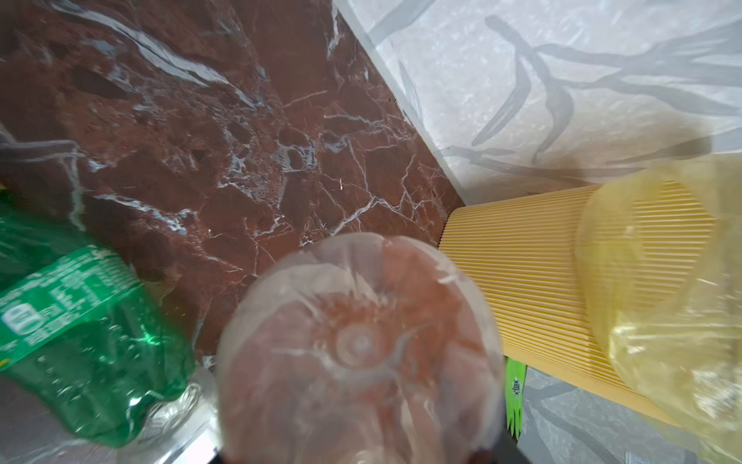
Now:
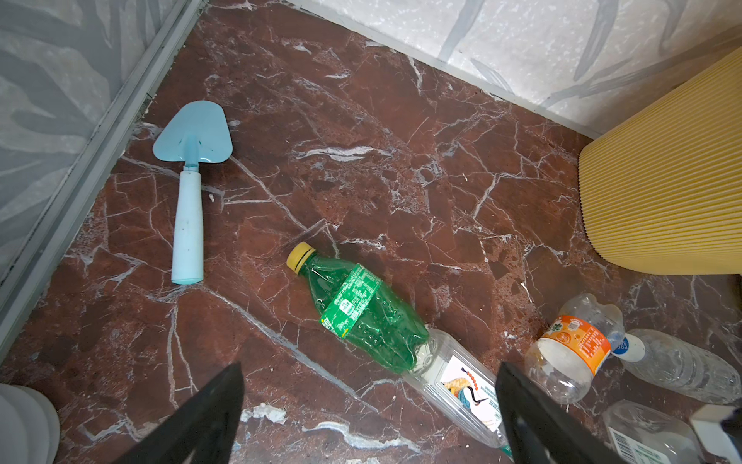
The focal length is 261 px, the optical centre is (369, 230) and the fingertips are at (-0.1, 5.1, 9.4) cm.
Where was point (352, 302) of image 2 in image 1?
[42, 313]
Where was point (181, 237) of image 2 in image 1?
out of view
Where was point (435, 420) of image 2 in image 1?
out of view
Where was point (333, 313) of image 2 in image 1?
out of view
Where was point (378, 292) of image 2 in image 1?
[111, 307]
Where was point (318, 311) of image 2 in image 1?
out of view
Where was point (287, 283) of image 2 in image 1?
out of view
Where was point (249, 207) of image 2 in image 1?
out of view
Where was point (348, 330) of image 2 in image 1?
[8, 362]
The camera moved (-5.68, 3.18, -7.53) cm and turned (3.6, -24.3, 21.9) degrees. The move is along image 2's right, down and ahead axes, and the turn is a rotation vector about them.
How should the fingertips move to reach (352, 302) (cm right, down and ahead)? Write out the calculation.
Same point in image 1: (42, 313)
Lens distortion: small
With the camera's turn undone = (42, 313) rotated by (-3.6, 24.3, -21.9) degrees = (267, 373)
Parallax in x = 267 - 352 = -85 px
Pixels from centre = 267 - 369 = -102 px
Depth = (focal length · move right - pixels from centre · move ahead) / parallax = (261 · (-5.68) - (-102) · (-7.53)) / (-85) = (-1482.48 - 768.06) / (-85) = -2250.54 / (-85) = 26.5 cm
Right of the camera ≈ -1.7 cm
Down from the camera ≈ 6.8 cm
From the fingertips = (right, down, depth) - fingertips = (-1.7, 6.8, 26.5) - (-0.1, 5.1, 9.4) = (-1.6, 1.7, 17.1) cm
Between the fingers? no
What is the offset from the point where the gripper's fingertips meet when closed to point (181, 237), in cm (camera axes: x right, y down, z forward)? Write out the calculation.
Same point in image 1: out of view, so can't triangulate
Estimated depth ≈ 24.6 cm
Right of the camera ≈ -17.9 cm
Down from the camera ≈ 0.6 cm
From the fingertips = (right, down, depth) - fingertips = (-17.9, 0.6, 24.6) - (-0.1, 5.1, 9.4) = (-17.8, -4.5, 15.2) cm
Between the fingers? no
